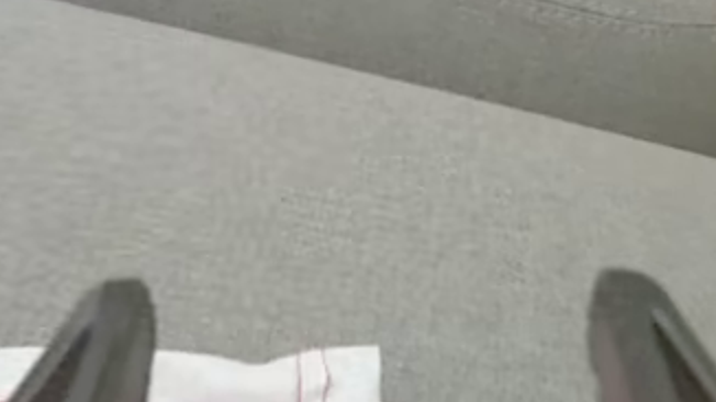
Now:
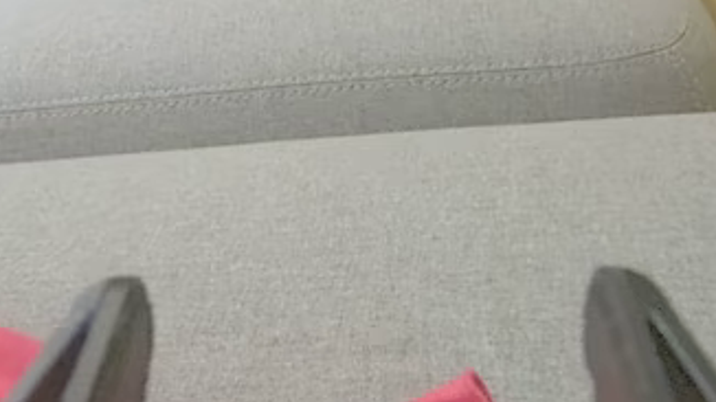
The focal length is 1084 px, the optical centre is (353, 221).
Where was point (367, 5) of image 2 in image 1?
out of view
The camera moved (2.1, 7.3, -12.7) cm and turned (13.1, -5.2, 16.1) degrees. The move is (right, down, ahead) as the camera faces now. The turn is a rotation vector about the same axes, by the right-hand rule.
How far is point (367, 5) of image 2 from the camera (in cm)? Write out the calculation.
In image 1: out of view, so can't triangulate
Depth ≈ 67.2 cm
